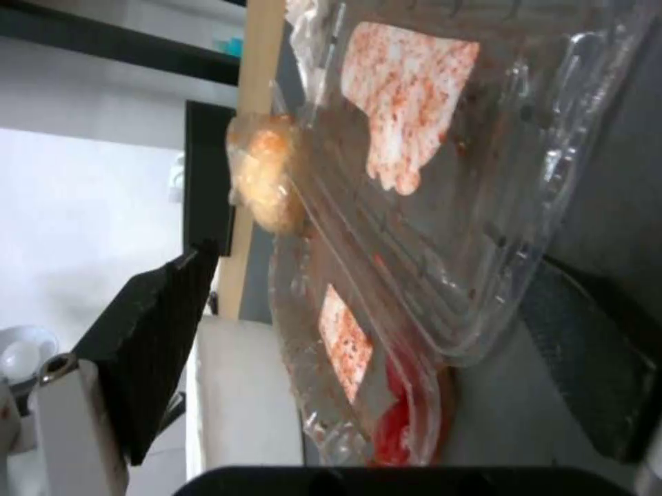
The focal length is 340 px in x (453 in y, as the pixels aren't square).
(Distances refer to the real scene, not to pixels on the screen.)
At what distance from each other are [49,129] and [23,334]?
33.1 centimetres

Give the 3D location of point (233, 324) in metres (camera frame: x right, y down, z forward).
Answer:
(-0.103, 0.061, 0.349)

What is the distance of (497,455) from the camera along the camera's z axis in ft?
0.431

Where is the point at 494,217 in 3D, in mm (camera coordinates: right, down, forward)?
(62, -8, 127)

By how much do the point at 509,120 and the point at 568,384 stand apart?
70mm

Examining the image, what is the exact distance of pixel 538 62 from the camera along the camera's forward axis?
112 millimetres

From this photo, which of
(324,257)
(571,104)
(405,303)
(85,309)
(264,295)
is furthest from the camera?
(85,309)

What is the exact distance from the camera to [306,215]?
12.01 inches

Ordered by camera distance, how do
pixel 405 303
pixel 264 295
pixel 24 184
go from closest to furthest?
pixel 405 303, pixel 264 295, pixel 24 184

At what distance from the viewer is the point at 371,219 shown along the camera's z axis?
205 mm

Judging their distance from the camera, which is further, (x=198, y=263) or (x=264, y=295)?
(x=264, y=295)

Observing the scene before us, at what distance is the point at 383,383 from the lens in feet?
0.625

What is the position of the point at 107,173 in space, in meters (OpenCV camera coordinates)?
(-0.469, -0.113, 0.693)

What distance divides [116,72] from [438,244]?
0.927 metres

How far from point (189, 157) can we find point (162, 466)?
98.1 cm

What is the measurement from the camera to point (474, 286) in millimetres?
136

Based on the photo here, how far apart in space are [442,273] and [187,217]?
2.060ft

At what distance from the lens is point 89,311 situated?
2.773ft

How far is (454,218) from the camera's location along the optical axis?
0.481ft

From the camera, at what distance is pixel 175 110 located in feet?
2.713

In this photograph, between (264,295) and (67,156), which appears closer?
(264,295)

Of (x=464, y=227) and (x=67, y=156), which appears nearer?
(x=464, y=227)

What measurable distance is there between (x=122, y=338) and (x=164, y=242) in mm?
829
